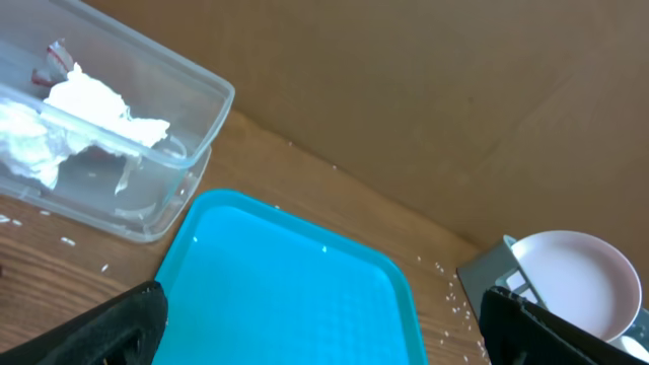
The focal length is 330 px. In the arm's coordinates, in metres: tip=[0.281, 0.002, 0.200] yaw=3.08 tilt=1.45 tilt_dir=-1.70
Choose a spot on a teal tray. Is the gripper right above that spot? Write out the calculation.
Teal tray: at (287, 295)
Spot straight below the gripper: below the image
Offset right in the image ≈ 0.078 m
Offset up in the image ≈ 0.163 m
Image right, in the arm's axes = (cos(yaw), sin(yaw)) = (cos(3.08), sin(3.08)) = (-0.998, 0.062)
Image up, in the arm's axes = (-sin(yaw), cos(yaw)) = (-0.062, -0.998)
Move = offset right · image right + offset up · image up = 0.078 · (-0.998, 0.062) + 0.163 · (-0.062, -0.998) = (-0.088, -0.158) m
Target = tip + move = (0.281, 0.002) + (-0.088, -0.158) = (0.193, -0.156) m
Distance to move = √((-0.088)² + (-0.158)²) = 0.181 m
Lined up (within 0.02 m)? 0.181 ≥ 0.02, so no
